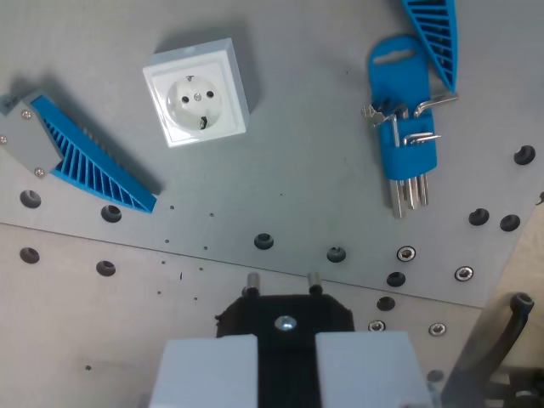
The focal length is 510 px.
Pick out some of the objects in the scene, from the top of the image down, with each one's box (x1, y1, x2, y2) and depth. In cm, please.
1. blue hex key set: [363, 0, 458, 218], 40.7 cm
2. white power socket: [143, 38, 250, 147], 38.0 cm

